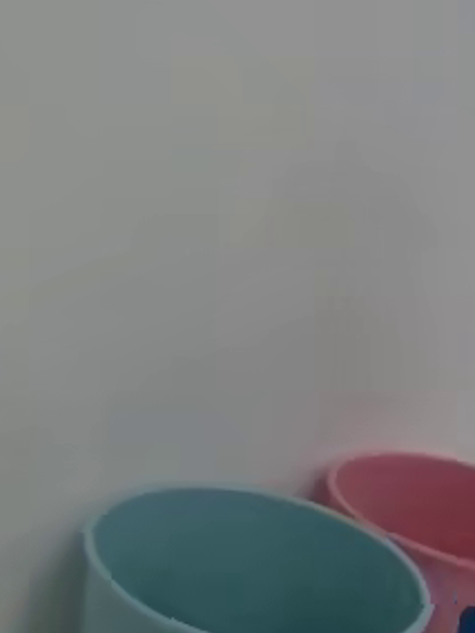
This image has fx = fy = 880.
The spot at pixel (208, 16) is at a depth of 42.8 cm.
The segment joining the spot at pixel (212, 43) and the spot at pixel (362, 255) has a length of 16.6 cm.
The estimated depth of the spot at pixel (362, 255) from the camera is 54.0 cm.
Comparing the spot at pixel (473, 56) and the spot at pixel (239, 239), the smaller distance from the camera belongs to the spot at pixel (239, 239).
